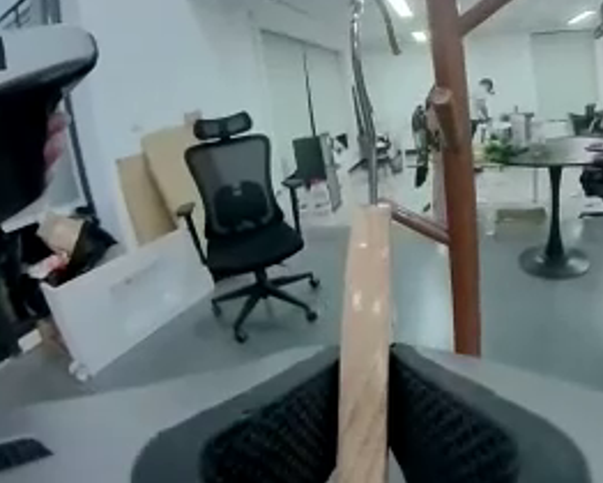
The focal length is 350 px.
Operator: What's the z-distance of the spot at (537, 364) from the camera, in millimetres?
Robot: ~1302 millimetres
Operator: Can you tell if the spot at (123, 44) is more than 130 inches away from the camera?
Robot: no
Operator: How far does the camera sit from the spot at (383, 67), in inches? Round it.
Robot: ~278 inches
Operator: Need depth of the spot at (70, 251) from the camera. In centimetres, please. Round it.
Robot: ~200 centimetres
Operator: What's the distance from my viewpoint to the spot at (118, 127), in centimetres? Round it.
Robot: ~255 centimetres
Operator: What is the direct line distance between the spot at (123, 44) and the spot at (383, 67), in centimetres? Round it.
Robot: ~615 centimetres
